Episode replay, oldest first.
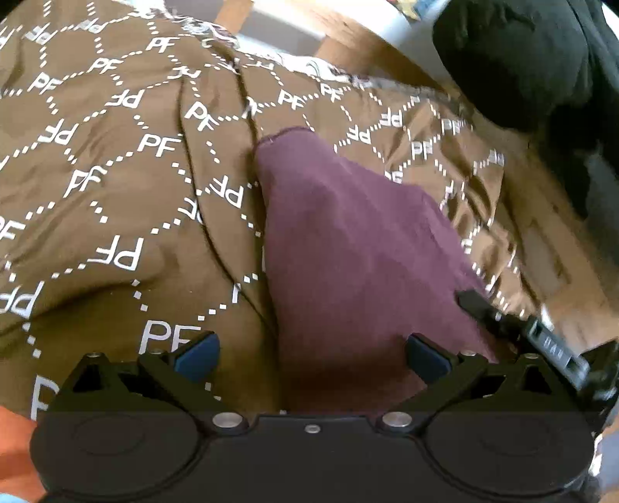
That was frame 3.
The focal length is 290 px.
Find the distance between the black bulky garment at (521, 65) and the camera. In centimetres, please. 23.2 centimeters.
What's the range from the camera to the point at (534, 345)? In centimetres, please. 15.9 centimeters.
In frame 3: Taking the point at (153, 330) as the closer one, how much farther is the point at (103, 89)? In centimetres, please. 4.2 centimeters.
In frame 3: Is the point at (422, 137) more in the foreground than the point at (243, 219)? No.
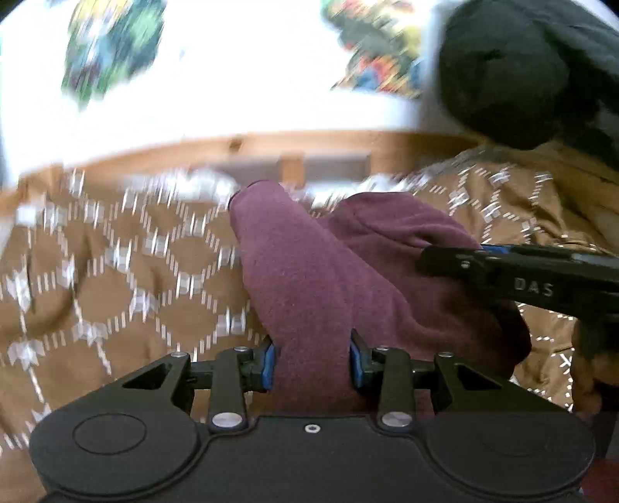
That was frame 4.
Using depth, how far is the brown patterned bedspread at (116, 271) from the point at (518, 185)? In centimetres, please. 60.1 centimeters.
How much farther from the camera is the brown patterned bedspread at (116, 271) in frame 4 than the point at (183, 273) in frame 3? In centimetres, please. 10.3 centimeters.
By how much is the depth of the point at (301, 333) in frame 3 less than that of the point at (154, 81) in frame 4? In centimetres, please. 27.7 centimeters.
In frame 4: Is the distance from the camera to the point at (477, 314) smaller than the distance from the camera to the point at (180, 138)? Yes.
